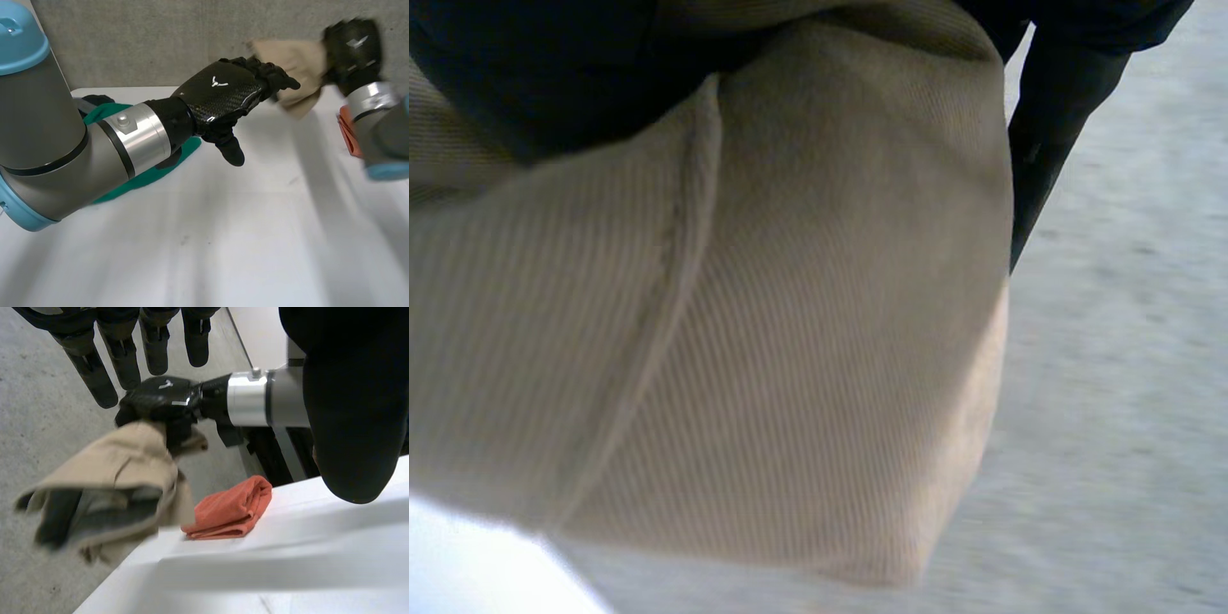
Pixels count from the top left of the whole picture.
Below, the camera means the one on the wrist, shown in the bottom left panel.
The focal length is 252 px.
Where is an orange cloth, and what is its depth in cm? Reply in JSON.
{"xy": [230, 508], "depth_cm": 58.8}
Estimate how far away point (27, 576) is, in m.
0.562
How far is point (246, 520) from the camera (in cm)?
59.4
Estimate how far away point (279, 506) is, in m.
0.623
